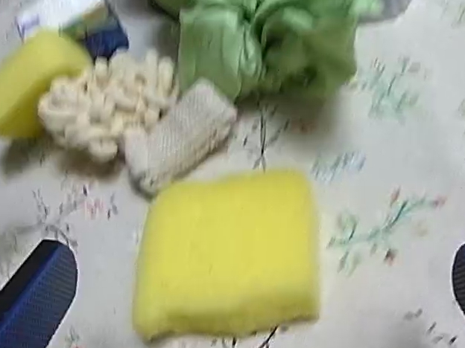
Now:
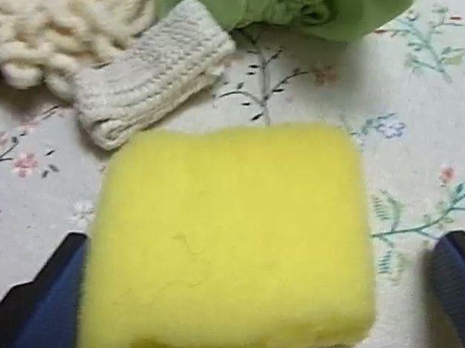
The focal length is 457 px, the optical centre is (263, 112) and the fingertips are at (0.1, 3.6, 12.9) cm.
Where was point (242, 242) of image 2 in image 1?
[232, 252]
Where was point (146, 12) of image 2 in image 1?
[176, 87]
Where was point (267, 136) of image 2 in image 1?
[250, 181]
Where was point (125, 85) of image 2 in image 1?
[160, 149]
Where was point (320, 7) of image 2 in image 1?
[299, 75]
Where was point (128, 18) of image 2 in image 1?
[166, 92]
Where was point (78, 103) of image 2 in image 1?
[128, 164]
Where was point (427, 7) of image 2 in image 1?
[392, 60]
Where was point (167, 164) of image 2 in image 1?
[186, 203]
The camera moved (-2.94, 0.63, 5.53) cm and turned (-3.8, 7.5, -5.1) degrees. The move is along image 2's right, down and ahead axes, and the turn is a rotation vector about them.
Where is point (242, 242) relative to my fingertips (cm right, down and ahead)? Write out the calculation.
Match in image 1: (232, 252)
Lens distortion: small
With the camera's turn undone = (232, 252) rotated by (3.8, -7.5, 5.1) degrees = (161, 216)
Shift in x = 161 - 242 = -81 px
Pixels from centre = 161 - 263 = -102 px
Depth = (focal length * move right - pixels from centre * move ahead) / shift = (457 * (-2.94) - (-102) * 5.53) / (-81) = (-1343.58 - (-564.06)) / (-81) = -779.52 / (-81) = 9.6 cm
Right of the camera = (x - centre x) * depth / focal length = (242 - 263) * 9.6 / 457 = -0.4 cm
Down from the camera = (y - centre y) * depth / focal length = (242 - 112) * 9.6 / 457 = 2.7 cm
From the fingertips = (right, down, depth) - fingertips = (-0.4, 2.7, 9.6) - (0.1, 3.6, 12.9) = (-0.5, -0.9, -3.3) cm
Between the fingers? maybe
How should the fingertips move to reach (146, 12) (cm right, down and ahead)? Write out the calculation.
Match in image 1: (176, 87)
Lens distortion: too large to triangulate
Depth by eye: about 15.9 cm
Right of the camera: about -4.2 cm
Down from the camera: about -3.6 cm
From the fingertips = (right, down, depth) - fingertips = (-4.2, -3.6, 15.9) - (0.1, 3.6, 12.9) = (-4.3, -7.2, 3.0) cm
Between the fingers? no
